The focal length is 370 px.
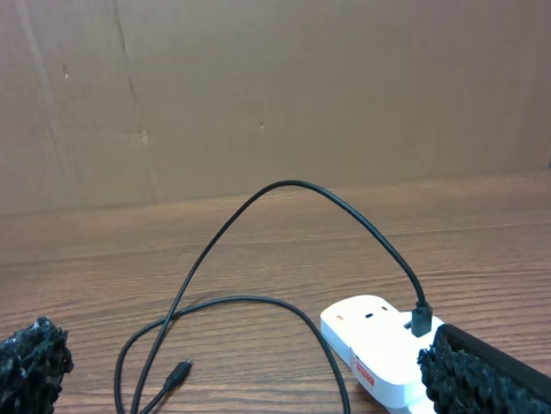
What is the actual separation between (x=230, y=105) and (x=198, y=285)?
11.73 inches

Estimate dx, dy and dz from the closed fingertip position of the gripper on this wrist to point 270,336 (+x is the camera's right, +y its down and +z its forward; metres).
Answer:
(0.001, 0.084, 0.247)

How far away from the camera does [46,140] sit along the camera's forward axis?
588 millimetres

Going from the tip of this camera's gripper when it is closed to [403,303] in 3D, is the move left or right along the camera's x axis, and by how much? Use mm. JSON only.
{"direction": "right", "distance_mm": 131}

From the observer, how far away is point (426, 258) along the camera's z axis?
1.442 feet

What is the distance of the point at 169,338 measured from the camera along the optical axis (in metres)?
0.34

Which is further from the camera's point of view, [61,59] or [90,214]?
[90,214]

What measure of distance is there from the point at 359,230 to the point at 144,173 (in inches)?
14.37

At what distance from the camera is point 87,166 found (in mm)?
609

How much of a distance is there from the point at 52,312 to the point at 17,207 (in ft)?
1.13

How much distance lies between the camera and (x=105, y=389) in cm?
29.8

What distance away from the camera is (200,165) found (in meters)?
0.62

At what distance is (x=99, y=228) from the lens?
0.56m

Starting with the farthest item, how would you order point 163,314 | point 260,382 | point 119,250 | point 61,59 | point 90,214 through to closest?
point 90,214 > point 61,59 > point 119,250 > point 163,314 > point 260,382

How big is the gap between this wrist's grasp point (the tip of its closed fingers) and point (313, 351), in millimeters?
249

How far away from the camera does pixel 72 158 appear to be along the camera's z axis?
60.2 centimetres

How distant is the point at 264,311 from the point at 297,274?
7.0cm

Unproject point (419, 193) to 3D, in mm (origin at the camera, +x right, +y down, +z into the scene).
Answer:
(224, -21, 596)

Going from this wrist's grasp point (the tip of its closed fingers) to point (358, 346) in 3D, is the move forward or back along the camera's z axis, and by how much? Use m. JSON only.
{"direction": "forward", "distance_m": 0.169}

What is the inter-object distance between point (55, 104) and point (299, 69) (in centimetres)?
38.6

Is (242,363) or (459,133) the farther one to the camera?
(459,133)

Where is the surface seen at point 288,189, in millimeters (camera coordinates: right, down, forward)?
(22, -31, 650)

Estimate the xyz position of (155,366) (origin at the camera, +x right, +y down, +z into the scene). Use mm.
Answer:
(-105, 139, 318)

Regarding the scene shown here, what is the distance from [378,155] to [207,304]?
0.39 metres

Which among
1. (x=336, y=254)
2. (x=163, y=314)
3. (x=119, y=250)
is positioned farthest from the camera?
(x=119, y=250)

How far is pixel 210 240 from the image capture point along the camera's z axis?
19.89 inches
